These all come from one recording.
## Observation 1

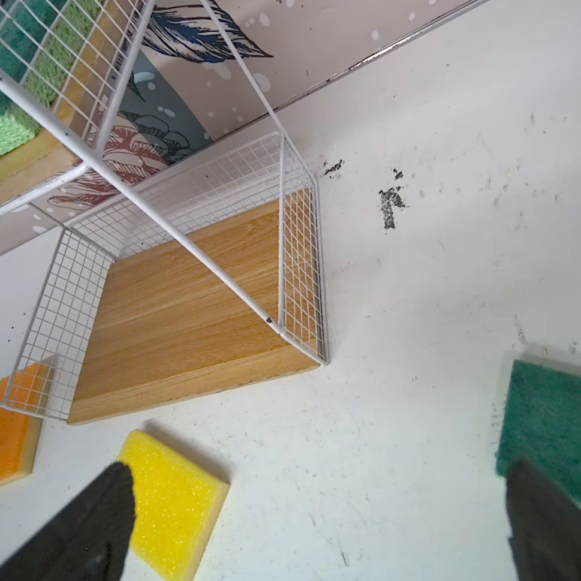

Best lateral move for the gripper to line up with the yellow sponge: left.
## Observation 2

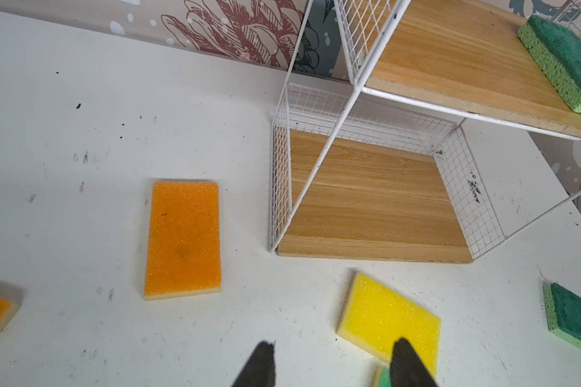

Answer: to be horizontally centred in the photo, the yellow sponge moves left.
